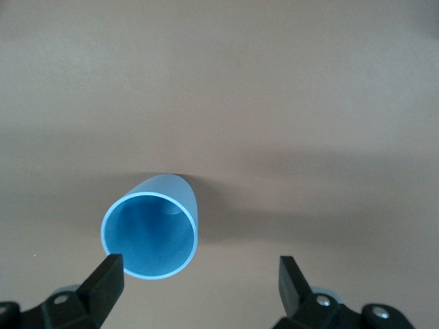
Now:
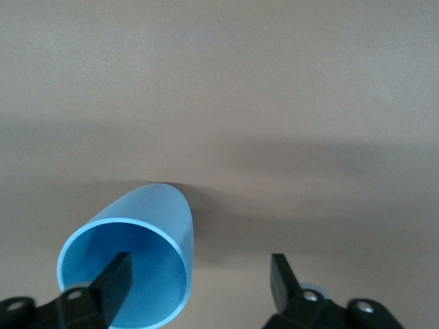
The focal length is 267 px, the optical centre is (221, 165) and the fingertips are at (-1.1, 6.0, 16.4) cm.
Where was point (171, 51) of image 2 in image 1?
[181, 70]
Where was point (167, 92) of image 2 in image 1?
[178, 102]
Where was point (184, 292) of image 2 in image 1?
[191, 251]
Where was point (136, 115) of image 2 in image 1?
[152, 120]
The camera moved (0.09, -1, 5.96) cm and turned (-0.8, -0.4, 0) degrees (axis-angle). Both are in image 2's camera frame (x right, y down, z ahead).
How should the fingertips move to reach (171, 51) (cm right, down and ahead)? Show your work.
In image 1: (181, 70)
Lens distortion: small
With the camera's turn undone = (181, 70) rotated by (0.8, 0.4, 0) degrees = (183, 66)
Disparity in y = 66 − 51 = 15 px
Pixels from centre = 66 − 165 = -99 px
Depth = (focal length × move down − pixels from centre × move ahead) / disparity = (267 × (-1) − (-99) × 5.96) / 15 = (-267 − (-590.04)) / 15 = 323.04 / 15 = 21.5 cm
Right of the camera = (x − centre x) × depth / focal length = (171 − 221) × 21.5 / 267 = -4.0 cm
Down from the camera = (y − centre y) × depth / focal length = (51 − 165) × 21.5 / 267 = -9.2 cm
Offset = (right, down, depth) − fingertips = (-4.0, -9.2, 21.5) − (-1.1, 6.0, 16.4) = (-2.9, -15.2, 5.1) cm
Between the fingers? no
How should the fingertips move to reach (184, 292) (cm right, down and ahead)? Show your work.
In image 1: (191, 251)
Lens distortion: small
With the camera's turn undone = (191, 251) rotated by (0.8, 0.4, 0) degrees = (193, 247)
Disparity in y = 247 − 292 = -45 px
Pixels from centre = 247 − 165 = 82 px
Depth = (focal length × move down − pixels from centre × move ahead) / disparity = (267 × (-1) − 82 × 5.96) / (-45) = (-267 − 488.72) / (-45) = -755.72 / (-45) = 16.8 cm
Right of the camera = (x − centre x) × depth / focal length = (184 − 221) × 16.8 / 267 = -2.3 cm
Down from the camera = (y − centre y) × depth / focal length = (292 − 165) × 16.8 / 267 = 8.0 cm
Offset = (right, down, depth) − fingertips = (-2.3, 8.0, 16.8) − (-1.1, 6.0, 16.4) = (-1.2, 2.0, 0.4) cm
Between the fingers? no
